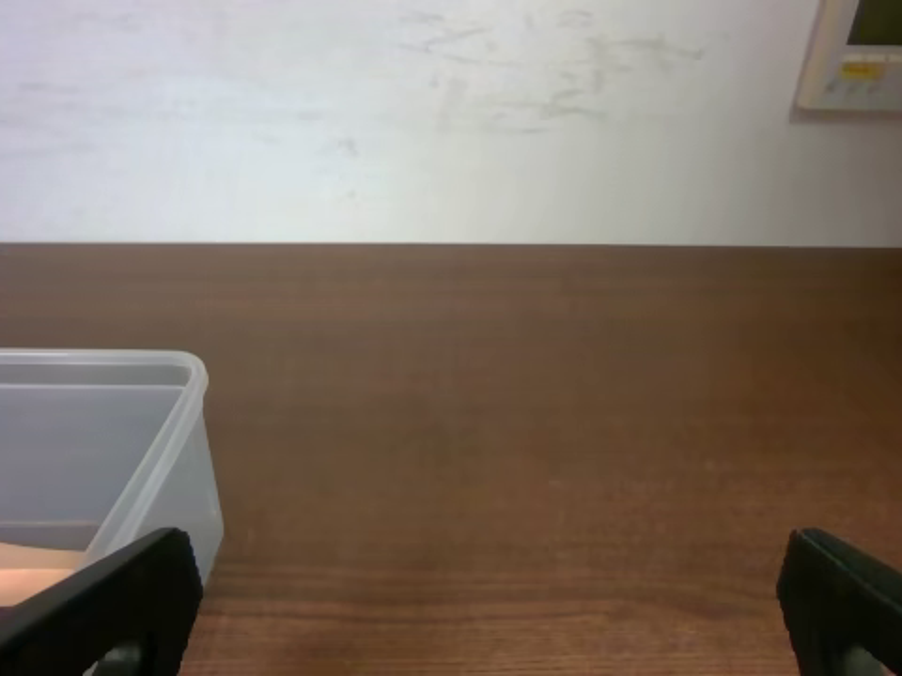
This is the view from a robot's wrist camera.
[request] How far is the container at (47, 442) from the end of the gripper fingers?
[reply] Approx. 0.274m.
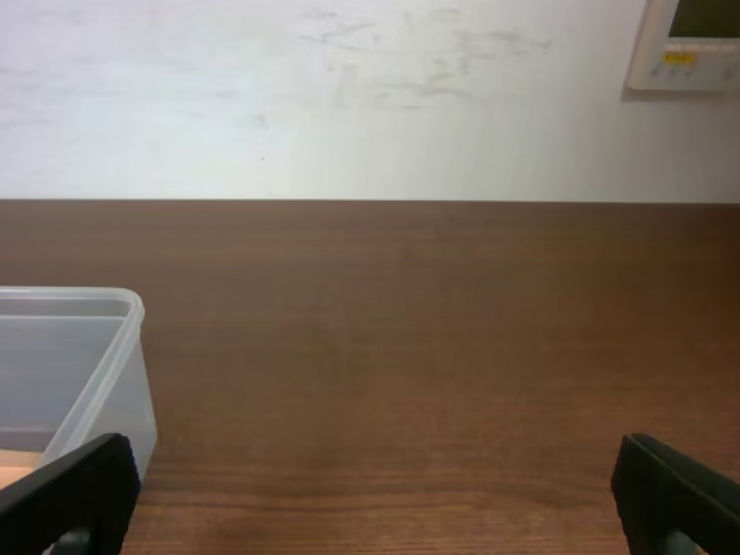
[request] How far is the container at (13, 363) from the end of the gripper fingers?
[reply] Approx. 0.274m.
